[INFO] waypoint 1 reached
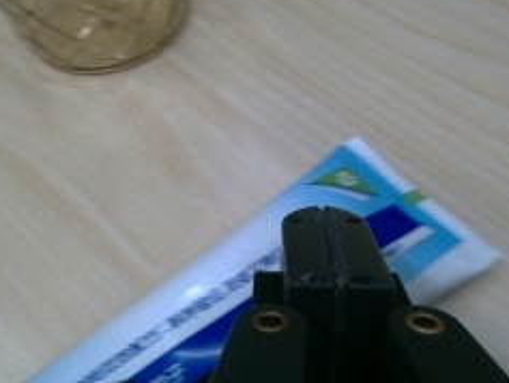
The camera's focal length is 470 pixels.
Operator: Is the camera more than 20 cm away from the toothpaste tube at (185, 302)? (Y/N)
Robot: N
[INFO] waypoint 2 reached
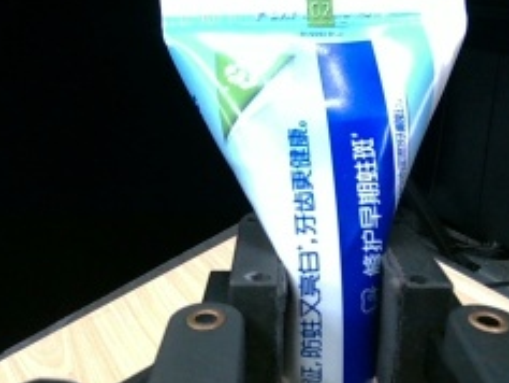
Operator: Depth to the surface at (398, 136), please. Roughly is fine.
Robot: 8 cm
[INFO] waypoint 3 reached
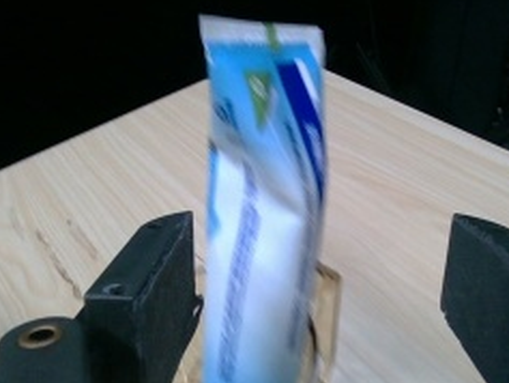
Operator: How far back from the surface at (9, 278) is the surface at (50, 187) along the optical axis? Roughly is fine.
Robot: 7 cm
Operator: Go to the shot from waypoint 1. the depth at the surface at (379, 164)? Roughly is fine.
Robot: 16 cm
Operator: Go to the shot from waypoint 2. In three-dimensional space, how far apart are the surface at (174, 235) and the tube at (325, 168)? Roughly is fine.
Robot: 65 cm
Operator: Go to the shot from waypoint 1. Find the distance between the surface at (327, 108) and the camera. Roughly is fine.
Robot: 17 cm
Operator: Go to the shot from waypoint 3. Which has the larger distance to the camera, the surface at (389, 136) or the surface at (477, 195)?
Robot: the surface at (389, 136)
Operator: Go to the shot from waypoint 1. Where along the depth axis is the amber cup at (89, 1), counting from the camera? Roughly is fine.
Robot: 17 cm
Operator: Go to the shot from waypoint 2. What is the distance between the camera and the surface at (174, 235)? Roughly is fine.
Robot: 72 cm
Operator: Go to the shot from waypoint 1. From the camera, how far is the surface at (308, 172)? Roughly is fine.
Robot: 16 cm
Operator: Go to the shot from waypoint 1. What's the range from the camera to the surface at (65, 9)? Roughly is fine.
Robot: 17 cm
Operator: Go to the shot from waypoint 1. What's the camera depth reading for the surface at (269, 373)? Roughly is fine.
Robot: 6 cm
